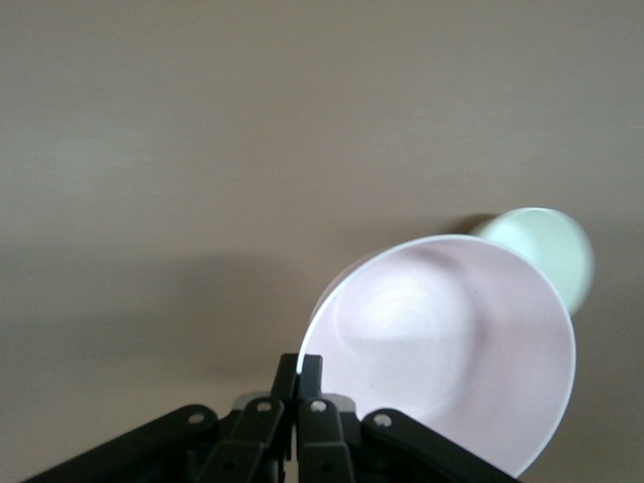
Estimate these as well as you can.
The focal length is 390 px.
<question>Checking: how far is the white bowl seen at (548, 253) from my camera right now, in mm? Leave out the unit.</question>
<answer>368</answer>
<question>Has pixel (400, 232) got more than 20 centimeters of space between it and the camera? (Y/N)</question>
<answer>Y</answer>
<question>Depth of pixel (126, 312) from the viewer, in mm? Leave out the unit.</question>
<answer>356</answer>
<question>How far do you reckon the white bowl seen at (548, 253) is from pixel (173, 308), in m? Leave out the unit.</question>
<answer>0.357</answer>
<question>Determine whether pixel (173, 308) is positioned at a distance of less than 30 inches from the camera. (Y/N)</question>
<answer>Y</answer>
